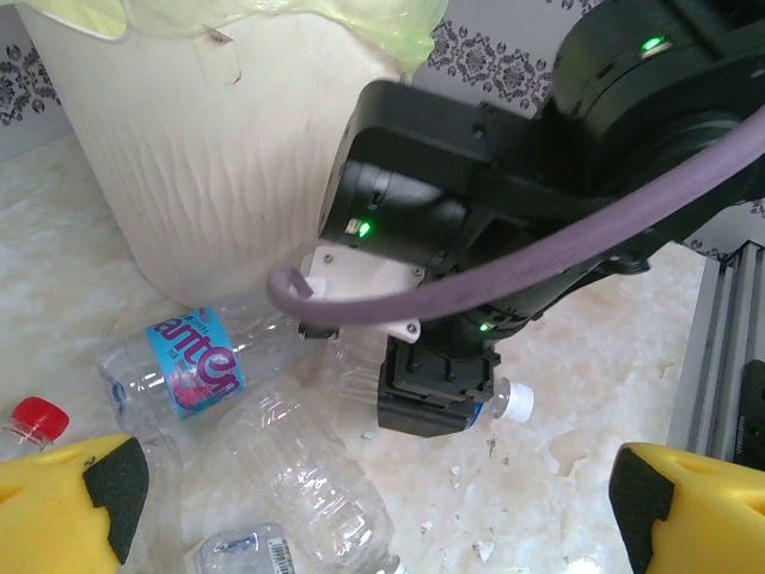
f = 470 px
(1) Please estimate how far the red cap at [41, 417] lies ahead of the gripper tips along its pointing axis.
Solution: That'd be 0.16 meters.
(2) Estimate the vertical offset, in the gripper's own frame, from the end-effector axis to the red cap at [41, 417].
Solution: Move 0.13 meters down.
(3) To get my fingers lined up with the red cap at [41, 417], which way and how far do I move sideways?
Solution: Probably 0.22 meters to the left.
